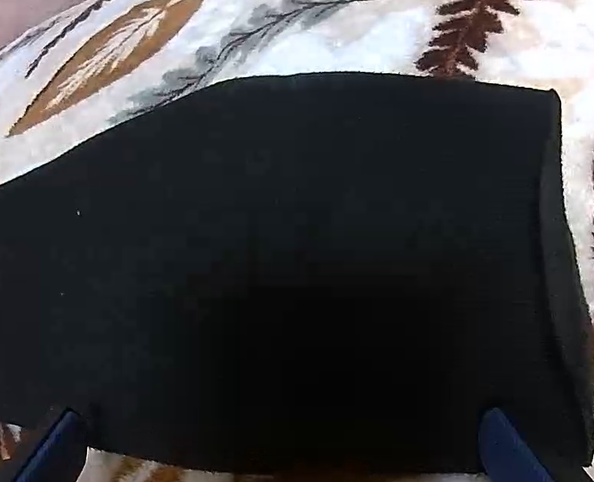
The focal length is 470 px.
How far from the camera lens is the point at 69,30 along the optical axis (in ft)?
1.217

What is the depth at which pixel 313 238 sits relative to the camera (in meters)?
0.124

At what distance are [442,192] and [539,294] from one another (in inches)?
1.47

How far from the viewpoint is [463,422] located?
0.101 meters

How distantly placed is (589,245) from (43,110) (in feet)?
1.083

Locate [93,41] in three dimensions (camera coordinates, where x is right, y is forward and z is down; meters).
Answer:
(-0.160, 0.327, -0.163)

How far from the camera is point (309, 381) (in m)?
0.112

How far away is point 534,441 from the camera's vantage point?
8.2 cm

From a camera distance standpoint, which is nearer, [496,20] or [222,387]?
[222,387]

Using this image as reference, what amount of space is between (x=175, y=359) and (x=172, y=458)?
0.091 ft

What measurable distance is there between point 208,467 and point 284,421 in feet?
0.081

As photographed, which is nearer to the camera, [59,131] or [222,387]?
[222,387]

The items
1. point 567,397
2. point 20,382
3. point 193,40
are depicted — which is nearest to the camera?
point 567,397

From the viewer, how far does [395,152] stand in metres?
0.129

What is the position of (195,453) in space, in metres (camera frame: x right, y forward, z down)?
(-0.027, 0.113, 0.056)

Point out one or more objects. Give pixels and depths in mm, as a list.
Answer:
- cream blanket (423, 0): 197 mm

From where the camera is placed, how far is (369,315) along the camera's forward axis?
0.375ft

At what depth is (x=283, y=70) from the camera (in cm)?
18.5
